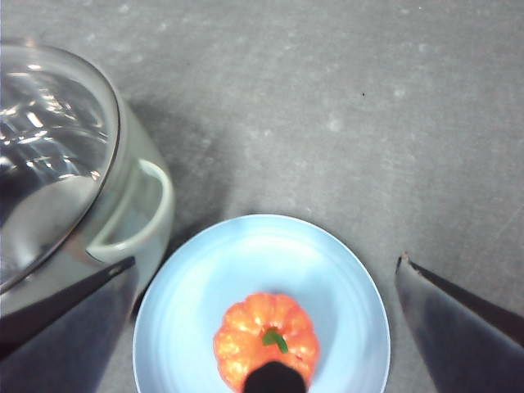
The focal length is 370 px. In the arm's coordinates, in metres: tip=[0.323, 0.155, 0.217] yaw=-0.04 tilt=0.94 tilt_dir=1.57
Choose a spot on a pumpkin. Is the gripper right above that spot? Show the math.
Pumpkin: at (265, 341)
Where the gripper would land: (275, 345)
Gap right in the picture ≈ -0.007 m
Gap up in the picture ≈ 0.003 m
Picture right, in the arm's axes = (cos(yaw), sin(yaw)) = (cos(-0.04), sin(-0.04)) = (0.999, -0.040)
Picture up, in the arm's axes = (-sin(yaw), cos(yaw)) = (0.040, 0.999)
Move = gap right × picture right + gap up × picture up = -0.007 × (0.999, -0.040) + 0.003 × (0.040, 0.999) = (-0.007, 0.003) m
Target = tip + move = (0.323, 0.155) + (-0.007, 0.003) = (0.316, 0.158) m
Distance to move = √((-0.007)² + 0.003²) = 0.008 m
Lined up (within 0.02 m)? 0.008 < 0.02, so yes
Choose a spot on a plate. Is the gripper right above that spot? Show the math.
Plate: at (336, 270)
Where the gripper would land: (275, 345)
Gap right in the picture ≈ 0.052 m
Gap up in the picture ≈ 0.071 m
Picture right, in the arm's axes = (cos(yaw), sin(yaw)) = (cos(-0.04), sin(-0.04)) = (0.999, -0.040)
Picture up, in the arm's axes = (-sin(yaw), cos(yaw)) = (0.040, 0.999)
Move = gap right × picture right + gap up × picture up = 0.052 × (0.999, -0.040) + 0.071 × (0.040, 0.999) = (0.055, 0.069) m
Target = tip + move = (0.323, 0.155) + (0.055, 0.069) = (0.378, 0.224) m
Distance to move = √(0.055² + 0.069²) = 0.088 m
Lined up (within 0.02 m)? 0.088 ≥ 0.02, so no
